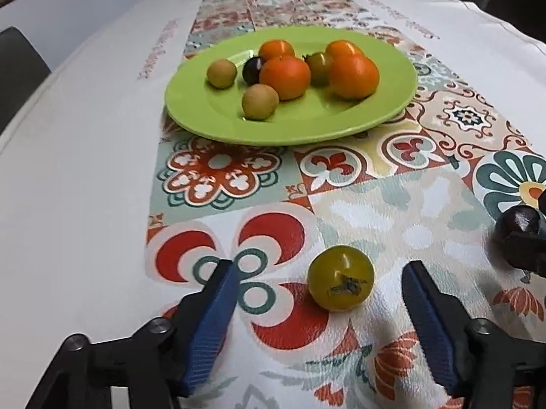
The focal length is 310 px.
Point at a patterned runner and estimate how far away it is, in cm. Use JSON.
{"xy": [375, 196], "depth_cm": 17.9}
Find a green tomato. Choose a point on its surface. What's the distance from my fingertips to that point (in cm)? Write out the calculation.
Where the fingertips would meet: at (319, 266), depth ≈ 13.1 cm
Green tomato: at (340, 277), depth ≈ 12.0 cm
Forward = object depth - fingertip depth = 12.0 - 13.1 = -1.1 cm
Right of the fingertips ≈ 0.8 cm
Down from the fingertips ≈ 0.2 cm
Straight-line distance = sqrt(forward^2 + right^2 + down^2) = sqrt((-1.1)^2 + 0.8^2 + 0.2^2) = 1.4 cm
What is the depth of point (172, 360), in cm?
6.4
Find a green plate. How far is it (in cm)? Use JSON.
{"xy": [375, 118], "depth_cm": 19.8}
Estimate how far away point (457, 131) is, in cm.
22.2
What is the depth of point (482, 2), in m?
0.543
